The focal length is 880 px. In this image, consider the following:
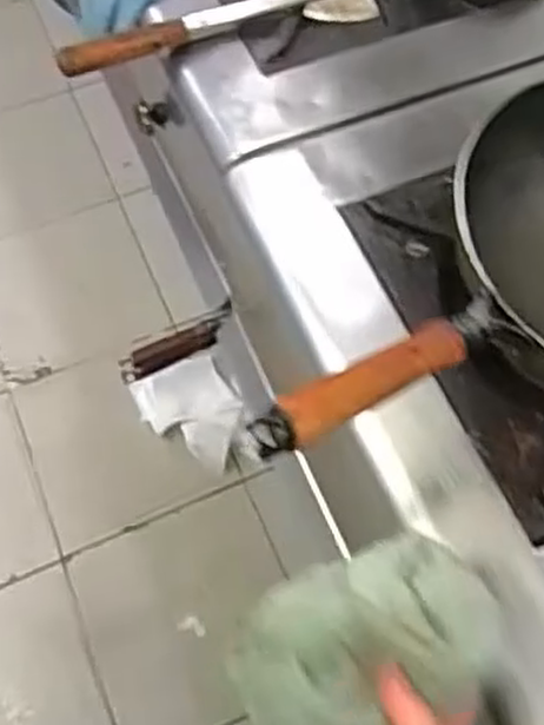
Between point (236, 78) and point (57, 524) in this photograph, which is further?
point (57, 524)

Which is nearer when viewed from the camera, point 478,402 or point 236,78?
point 478,402

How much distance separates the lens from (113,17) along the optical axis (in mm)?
861

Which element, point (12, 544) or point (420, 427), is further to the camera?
point (12, 544)

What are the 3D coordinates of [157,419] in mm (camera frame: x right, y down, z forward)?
(-187, 86, 1453)

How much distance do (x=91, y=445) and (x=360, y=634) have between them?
1056 mm

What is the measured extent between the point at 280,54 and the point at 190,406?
0.749 m

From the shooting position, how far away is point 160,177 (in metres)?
0.980

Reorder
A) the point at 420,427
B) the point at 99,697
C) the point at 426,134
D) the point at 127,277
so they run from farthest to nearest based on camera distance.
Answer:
the point at 127,277 → the point at 99,697 → the point at 426,134 → the point at 420,427

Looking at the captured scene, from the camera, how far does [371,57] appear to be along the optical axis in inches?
31.48

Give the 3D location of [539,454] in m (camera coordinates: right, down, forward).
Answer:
(0.189, 0.061, 0.651)

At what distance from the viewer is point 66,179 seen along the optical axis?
1665 millimetres

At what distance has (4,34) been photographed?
187.3cm

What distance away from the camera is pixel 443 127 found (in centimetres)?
77.8

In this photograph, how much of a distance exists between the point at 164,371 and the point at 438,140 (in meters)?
0.773

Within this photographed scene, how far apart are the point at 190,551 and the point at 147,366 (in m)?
0.286

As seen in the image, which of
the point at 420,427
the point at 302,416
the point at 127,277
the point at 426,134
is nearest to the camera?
the point at 302,416

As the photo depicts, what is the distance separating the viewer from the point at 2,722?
1.301 meters

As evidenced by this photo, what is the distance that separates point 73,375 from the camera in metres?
1.512

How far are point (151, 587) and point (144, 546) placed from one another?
0.196 feet

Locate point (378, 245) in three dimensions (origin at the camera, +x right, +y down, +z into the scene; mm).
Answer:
(88, -98, 729)

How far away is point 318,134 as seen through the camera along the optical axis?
0.774m

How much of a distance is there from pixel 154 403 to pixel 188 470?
0.391ft
